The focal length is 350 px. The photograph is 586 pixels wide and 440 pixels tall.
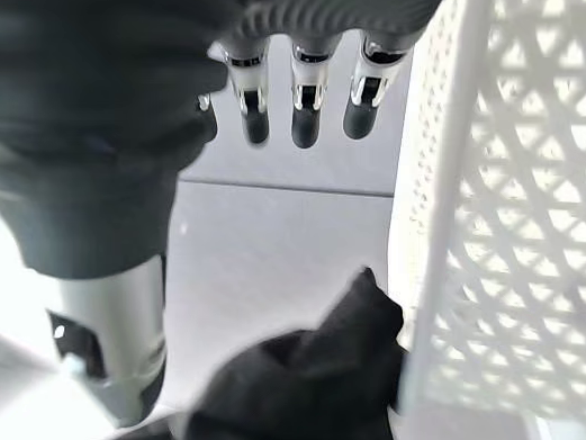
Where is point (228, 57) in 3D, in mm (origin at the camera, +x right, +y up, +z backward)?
(-21, 52, -115)

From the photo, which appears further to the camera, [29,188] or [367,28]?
[367,28]

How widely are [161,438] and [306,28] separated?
13.1 cm

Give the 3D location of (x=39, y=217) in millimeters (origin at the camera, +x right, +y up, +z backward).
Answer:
(-40, 0, -53)

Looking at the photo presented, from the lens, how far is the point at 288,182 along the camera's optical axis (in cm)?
65.7

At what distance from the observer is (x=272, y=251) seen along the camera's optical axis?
73.3 cm

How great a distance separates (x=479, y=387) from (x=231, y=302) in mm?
762

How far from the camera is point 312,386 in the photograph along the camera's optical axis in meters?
0.078

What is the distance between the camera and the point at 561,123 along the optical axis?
75 mm

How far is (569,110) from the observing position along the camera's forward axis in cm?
7.5

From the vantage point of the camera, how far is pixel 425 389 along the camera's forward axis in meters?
0.093

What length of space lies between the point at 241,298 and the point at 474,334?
750 mm

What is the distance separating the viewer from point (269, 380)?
0.080 meters

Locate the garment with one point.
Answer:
(306, 400)

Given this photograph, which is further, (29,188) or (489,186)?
(489,186)

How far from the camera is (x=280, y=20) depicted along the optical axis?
3.07 inches

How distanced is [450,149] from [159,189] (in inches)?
2.56
